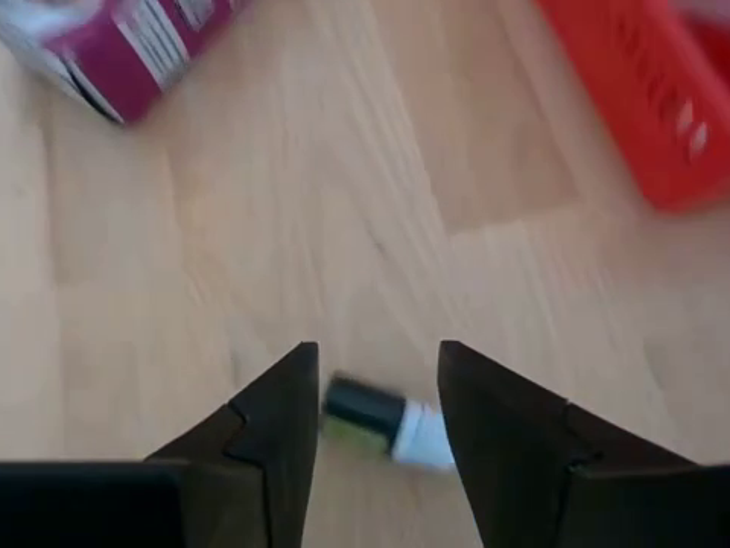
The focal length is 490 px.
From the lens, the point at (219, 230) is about 17.3 centimeters away.
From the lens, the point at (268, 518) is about 6.0 centimeters away.
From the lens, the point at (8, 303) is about 16.7 centimeters away.
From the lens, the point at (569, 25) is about 17.6 centimeters away.
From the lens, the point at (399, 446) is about 13.7 centimeters away.
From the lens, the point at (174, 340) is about 16.1 centimeters away.
